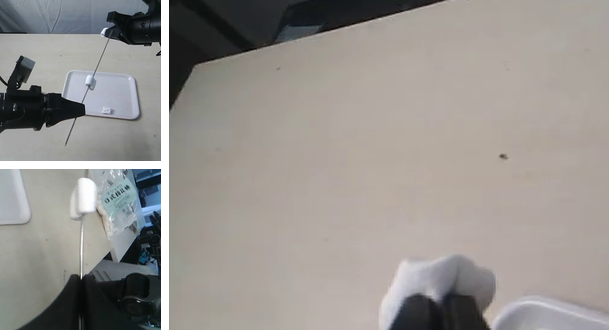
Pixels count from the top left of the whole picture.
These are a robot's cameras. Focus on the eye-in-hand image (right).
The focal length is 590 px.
In this picture, how far from the camera is the surface at (181,183) in meters?
=> 0.793 m.
In this picture, how far from the camera is the surface at (514,32) in meters?
=> 0.497 m.
Which sits closer to the camera, the surface at (576,35) or the surface at (532,302), in this frame?
=> The surface at (532,302).
What's the depth of the surface at (351,294) in this frame in meters?
=> 0.475 m.
What's the distance from my viewpoint to the surface at (434,307) in meters?
=> 0.109 m.
What's the camera's distance to the surface at (232,253) in meters?
=> 0.624 m.
